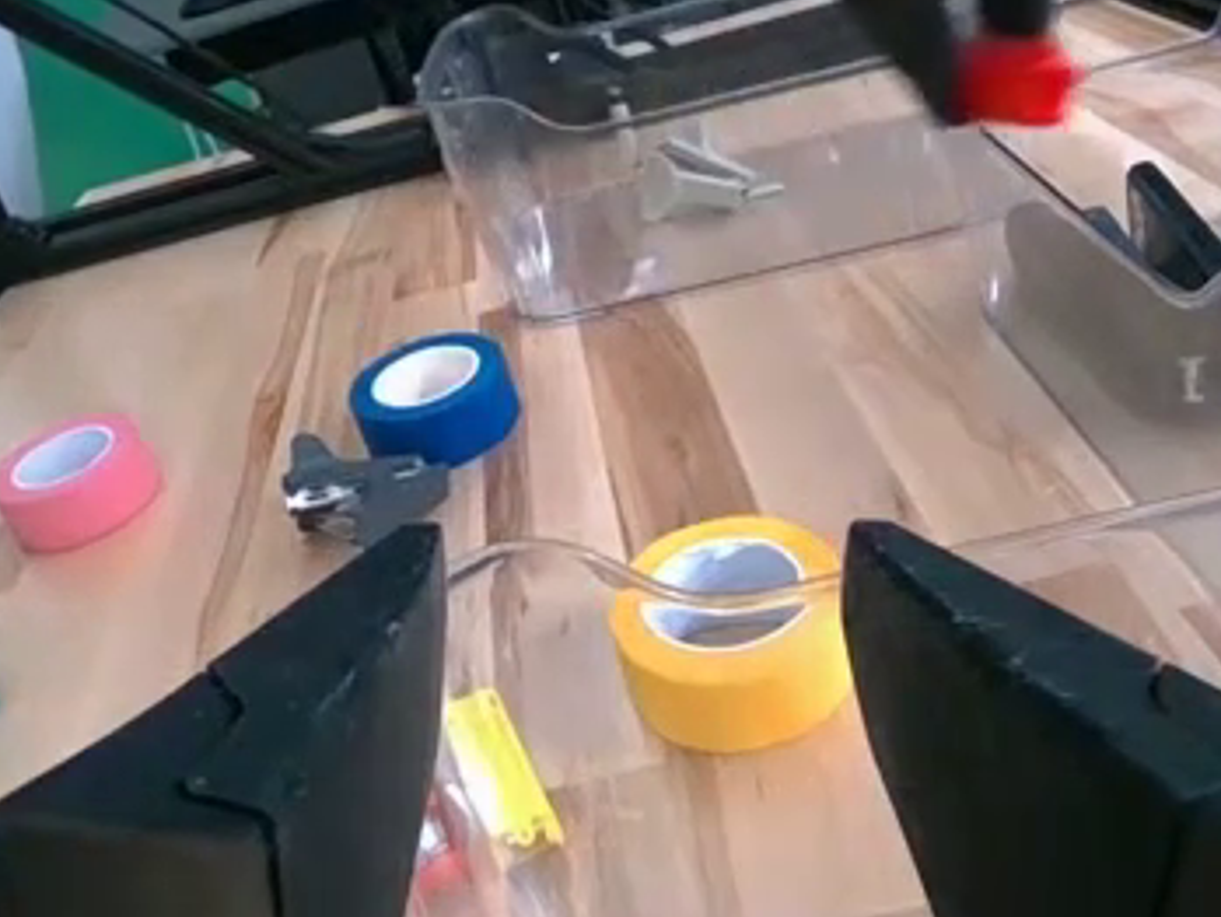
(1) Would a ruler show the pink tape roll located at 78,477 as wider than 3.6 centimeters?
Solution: Yes.
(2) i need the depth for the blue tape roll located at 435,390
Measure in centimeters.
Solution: 44.2 centimeters.
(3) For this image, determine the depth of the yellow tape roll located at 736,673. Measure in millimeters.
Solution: 267 millimeters.
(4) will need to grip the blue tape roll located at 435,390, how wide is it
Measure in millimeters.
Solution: 59 millimeters.
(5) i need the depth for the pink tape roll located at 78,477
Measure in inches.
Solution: 16.9 inches.
